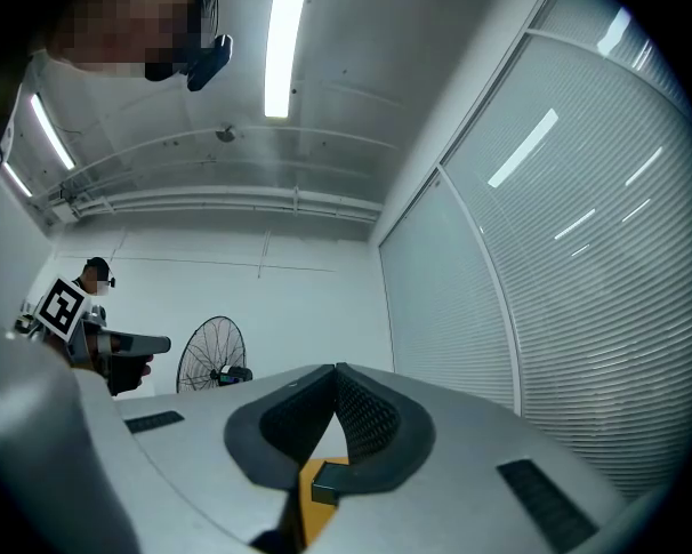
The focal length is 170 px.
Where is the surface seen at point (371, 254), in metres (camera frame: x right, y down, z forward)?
(0.344, -0.306, 2.289)

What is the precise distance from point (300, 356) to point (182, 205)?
7.865ft

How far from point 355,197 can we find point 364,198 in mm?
144

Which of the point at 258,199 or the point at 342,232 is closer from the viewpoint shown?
the point at 258,199

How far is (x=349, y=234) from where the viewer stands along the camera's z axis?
249.2 centimetres

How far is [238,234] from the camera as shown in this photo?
2091 millimetres

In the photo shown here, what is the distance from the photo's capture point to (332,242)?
7.701 feet

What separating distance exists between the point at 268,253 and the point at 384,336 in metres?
1.697

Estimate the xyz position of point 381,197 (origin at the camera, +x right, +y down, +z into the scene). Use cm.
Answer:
(46.2, -101.3, 206.6)

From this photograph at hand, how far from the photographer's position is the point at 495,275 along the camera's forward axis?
718 millimetres

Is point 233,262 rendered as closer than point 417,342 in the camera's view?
No

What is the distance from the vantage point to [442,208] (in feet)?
3.671

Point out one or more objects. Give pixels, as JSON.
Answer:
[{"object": "fan", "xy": [211, 356]}]

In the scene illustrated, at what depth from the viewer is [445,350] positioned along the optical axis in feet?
3.236

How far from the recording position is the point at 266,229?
2.233 m

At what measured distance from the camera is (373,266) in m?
2.178

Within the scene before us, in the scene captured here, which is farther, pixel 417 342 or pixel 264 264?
pixel 264 264

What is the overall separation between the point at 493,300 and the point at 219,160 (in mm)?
3161
